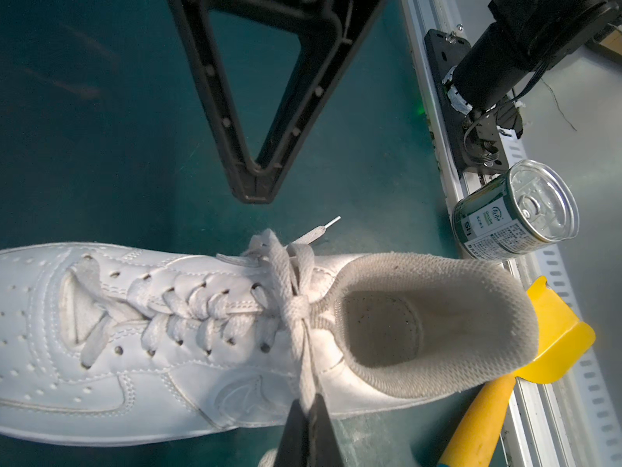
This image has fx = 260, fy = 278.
Q: After exchanging the two side halves of this picture, would the right half contain the shoe?
A: Yes
Q: Sorting detections by x ascending, would the shoe come before or after an object sitting exactly at the image centre?
A: Before
